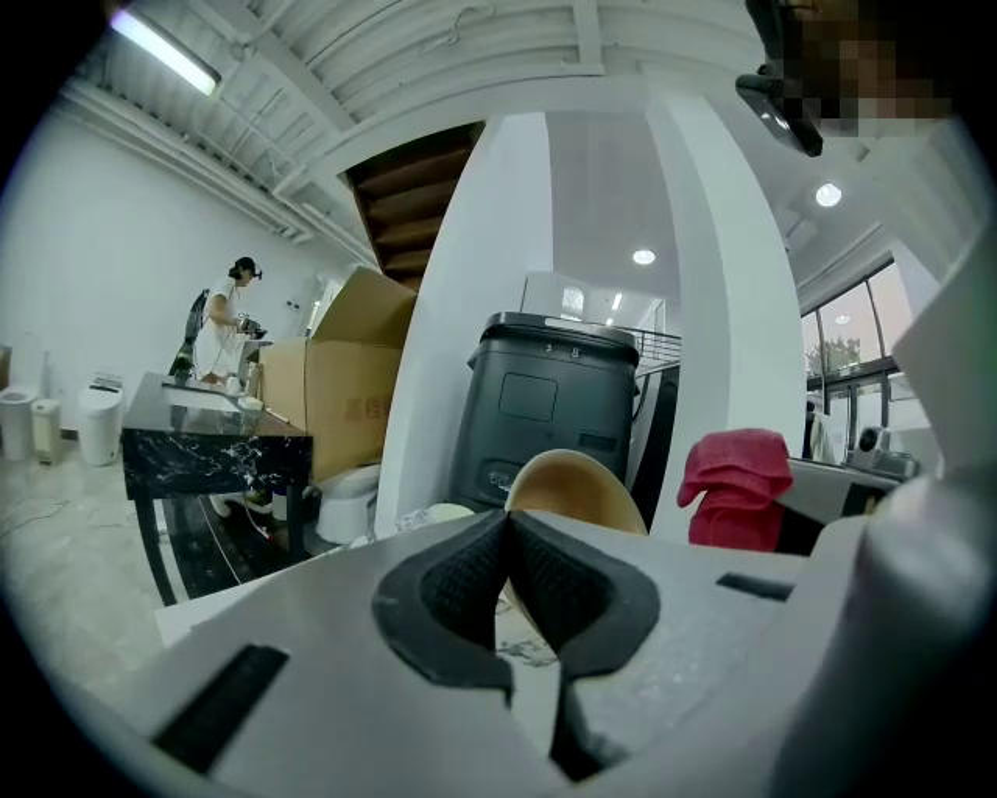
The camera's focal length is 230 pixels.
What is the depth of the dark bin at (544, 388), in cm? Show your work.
Real span ≈ 51.4 cm
Edges: (465, 407), (629, 425)
Apparent span = √((629 - 465)² + (425 - 407)²) = 165 px
Distance from the camera = focal length · real span / apparent span = 230 · 51.4 / 165 = 71.6 cm
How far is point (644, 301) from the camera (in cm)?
368.4
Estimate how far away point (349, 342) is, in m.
0.717
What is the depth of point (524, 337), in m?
0.691
